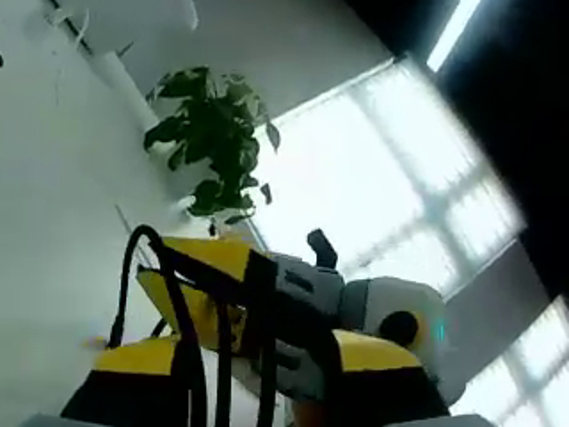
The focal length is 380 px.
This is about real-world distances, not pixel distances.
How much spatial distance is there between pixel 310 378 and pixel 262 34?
10.300 feet

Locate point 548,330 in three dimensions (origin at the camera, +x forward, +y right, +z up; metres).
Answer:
(2.438, 2.185, -1.062)

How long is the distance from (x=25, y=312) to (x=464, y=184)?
2994mm

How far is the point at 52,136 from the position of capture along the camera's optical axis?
0.996 ft

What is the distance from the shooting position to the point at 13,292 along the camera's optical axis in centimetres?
15.7

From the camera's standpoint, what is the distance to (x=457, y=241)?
8.604 feet

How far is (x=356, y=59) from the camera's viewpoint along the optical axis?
2.887 metres

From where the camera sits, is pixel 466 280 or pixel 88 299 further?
pixel 466 280

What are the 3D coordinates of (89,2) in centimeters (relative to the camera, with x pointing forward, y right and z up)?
(53.7, -35.8, 37.6)

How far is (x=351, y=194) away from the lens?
2.679 metres

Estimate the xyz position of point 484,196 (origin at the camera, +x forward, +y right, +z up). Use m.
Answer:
(2.686, 1.596, 0.080)

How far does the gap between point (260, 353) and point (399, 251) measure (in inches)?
101.58

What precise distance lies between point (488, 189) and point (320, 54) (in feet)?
5.821

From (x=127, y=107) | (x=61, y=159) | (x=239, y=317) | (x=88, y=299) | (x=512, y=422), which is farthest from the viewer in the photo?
(x=512, y=422)

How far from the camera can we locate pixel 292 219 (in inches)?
103.89

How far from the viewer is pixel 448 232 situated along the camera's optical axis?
8.645ft

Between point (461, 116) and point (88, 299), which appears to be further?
point (461, 116)

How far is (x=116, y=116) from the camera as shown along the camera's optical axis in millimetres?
662

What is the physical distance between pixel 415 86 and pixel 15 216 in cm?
313.4

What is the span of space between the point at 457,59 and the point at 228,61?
1.905 meters

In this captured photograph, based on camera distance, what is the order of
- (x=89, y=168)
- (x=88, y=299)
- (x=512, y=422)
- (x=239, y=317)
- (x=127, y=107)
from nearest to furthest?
1. (x=239, y=317)
2. (x=88, y=299)
3. (x=89, y=168)
4. (x=127, y=107)
5. (x=512, y=422)

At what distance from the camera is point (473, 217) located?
8.712 ft

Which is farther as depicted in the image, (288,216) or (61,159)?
(288,216)
